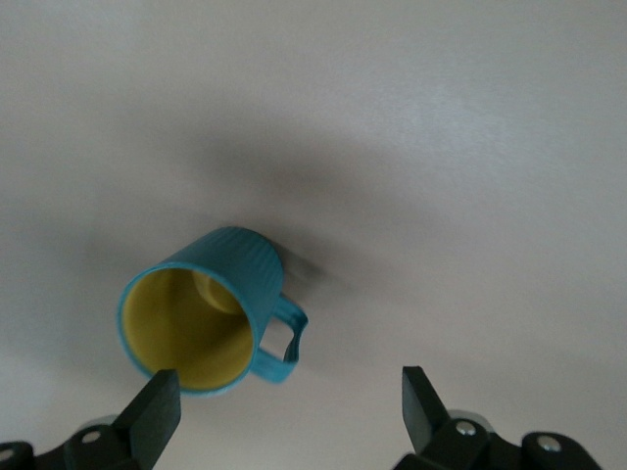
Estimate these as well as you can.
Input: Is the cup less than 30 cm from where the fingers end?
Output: Yep.
